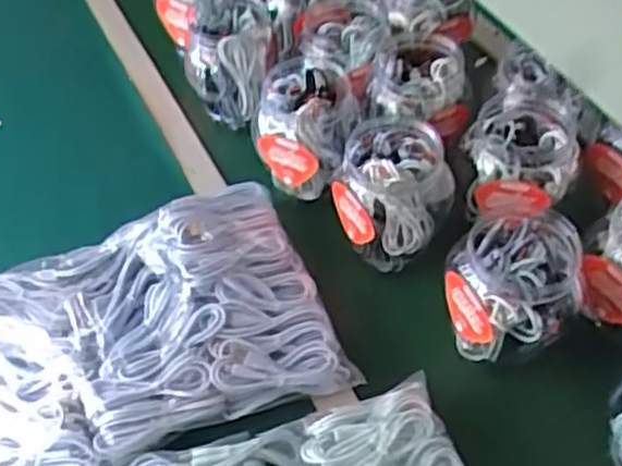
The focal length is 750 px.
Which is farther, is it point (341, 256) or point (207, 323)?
point (341, 256)

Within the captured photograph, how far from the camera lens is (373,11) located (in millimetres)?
874

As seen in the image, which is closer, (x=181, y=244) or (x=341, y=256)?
(x=181, y=244)

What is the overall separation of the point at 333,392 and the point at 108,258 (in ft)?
0.907

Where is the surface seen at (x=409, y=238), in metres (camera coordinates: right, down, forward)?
(0.097, 0.006, 0.752)

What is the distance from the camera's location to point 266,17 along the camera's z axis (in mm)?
899

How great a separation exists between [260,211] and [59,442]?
307 mm

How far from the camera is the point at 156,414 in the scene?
0.663 m

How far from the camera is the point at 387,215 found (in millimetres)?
728

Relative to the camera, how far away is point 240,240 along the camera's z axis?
30.60 inches

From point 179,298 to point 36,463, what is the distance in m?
0.192

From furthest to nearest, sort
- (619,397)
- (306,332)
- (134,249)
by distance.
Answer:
(134,249) → (306,332) → (619,397)

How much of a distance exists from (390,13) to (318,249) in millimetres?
288

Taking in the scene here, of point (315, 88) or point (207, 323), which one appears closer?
point (207, 323)

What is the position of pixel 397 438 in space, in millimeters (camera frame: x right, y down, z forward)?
(71, 170, 629)

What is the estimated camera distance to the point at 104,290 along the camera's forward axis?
0.773 m

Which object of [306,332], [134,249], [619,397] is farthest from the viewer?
[134,249]

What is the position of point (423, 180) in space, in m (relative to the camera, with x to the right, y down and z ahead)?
(0.105, -0.050, 0.712)

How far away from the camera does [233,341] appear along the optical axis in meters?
0.697

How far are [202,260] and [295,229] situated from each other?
16.6cm

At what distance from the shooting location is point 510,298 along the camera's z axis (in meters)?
0.640

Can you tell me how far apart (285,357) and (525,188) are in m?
0.279

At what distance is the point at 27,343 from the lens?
709 millimetres
